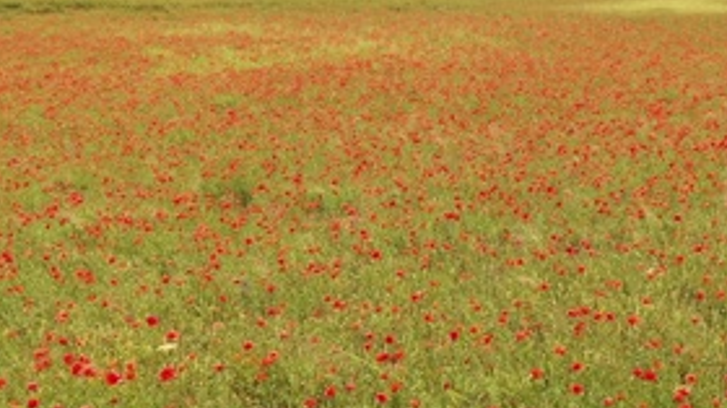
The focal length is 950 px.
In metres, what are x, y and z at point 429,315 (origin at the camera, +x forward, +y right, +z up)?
(6.08, 0.43, -0.72)

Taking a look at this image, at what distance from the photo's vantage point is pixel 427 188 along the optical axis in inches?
392

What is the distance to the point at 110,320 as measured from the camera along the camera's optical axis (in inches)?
265

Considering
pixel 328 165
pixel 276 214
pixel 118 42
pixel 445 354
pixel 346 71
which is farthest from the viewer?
pixel 118 42

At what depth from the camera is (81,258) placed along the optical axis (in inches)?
321

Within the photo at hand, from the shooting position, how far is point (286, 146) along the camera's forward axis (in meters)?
12.5

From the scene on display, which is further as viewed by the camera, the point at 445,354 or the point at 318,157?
the point at 318,157

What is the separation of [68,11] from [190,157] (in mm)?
27724

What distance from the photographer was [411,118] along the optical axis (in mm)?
14169

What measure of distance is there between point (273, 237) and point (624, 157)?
4.50m

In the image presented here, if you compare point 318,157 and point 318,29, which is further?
point 318,29

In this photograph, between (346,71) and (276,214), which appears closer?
(276,214)

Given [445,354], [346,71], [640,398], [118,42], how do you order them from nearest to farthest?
[640,398], [445,354], [346,71], [118,42]

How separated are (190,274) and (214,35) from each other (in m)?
21.8

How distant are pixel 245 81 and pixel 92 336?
12.7 metres

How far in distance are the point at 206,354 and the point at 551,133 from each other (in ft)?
24.8

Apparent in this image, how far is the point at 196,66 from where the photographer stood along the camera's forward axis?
21869mm

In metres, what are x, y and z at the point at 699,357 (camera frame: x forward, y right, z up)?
(5.15, 1.91, -0.87)

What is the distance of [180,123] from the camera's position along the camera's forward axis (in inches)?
572

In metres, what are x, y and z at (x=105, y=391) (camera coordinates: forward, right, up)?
(5.47, -1.39, -1.03)

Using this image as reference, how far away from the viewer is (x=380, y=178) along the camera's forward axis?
34.7 ft

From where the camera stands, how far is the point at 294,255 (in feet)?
25.8

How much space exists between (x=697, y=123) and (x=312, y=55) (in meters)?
12.3
